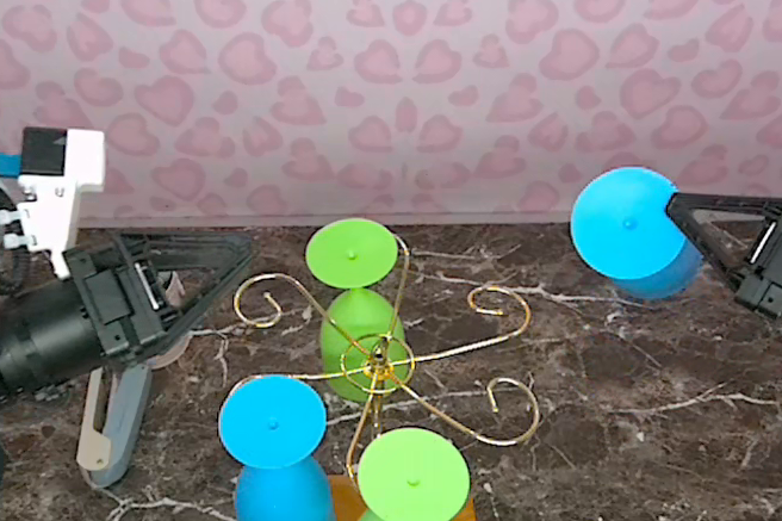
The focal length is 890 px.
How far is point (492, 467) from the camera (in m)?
0.989
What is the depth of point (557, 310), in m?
1.129
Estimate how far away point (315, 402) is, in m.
0.640
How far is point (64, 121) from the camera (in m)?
1.132
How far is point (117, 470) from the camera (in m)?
0.963
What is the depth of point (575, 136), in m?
1.164
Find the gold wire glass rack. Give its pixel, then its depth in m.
(385, 361), 0.687 m
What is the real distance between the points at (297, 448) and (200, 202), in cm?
69.3
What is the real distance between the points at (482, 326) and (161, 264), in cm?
62.2
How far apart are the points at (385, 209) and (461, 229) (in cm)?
11.1
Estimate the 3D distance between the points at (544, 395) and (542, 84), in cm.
38.2
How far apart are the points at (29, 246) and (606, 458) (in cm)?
70.3
